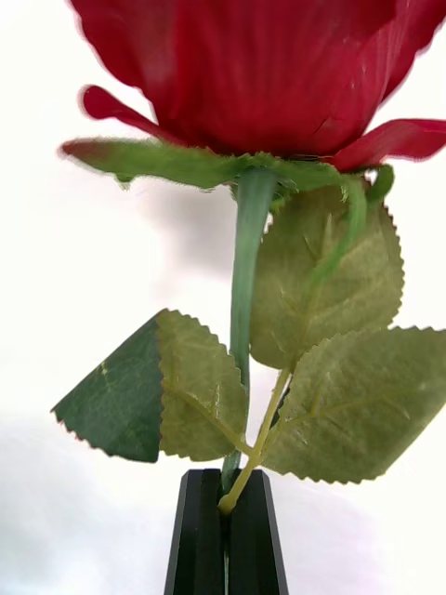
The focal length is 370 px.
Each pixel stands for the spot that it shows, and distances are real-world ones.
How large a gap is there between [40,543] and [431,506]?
0.628ft

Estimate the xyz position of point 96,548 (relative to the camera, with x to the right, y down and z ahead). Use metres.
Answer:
(-0.059, 0.121, 0.174)

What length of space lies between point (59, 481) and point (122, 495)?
0.03 meters

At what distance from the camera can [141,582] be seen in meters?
0.18

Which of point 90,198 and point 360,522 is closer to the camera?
point 90,198

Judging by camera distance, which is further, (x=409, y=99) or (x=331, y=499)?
(x=331, y=499)

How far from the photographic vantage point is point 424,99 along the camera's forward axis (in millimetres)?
151

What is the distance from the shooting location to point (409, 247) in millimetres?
162

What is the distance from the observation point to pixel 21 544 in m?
0.17

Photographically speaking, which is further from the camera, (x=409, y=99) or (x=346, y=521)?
(x=346, y=521)

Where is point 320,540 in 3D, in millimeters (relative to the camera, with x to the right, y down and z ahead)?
(50, 119, 177)

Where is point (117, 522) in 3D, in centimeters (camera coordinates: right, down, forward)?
(-4.8, 10.7, 17.3)

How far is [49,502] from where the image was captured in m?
0.17

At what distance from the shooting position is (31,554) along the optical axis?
0.567 ft

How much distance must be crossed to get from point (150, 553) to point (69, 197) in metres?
0.17

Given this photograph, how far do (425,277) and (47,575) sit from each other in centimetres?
22.8

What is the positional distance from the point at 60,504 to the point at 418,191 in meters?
0.22

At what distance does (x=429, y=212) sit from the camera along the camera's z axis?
159 mm

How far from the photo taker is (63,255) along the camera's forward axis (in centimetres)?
15.7

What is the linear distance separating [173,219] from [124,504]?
5.32 inches

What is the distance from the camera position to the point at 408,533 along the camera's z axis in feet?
0.59
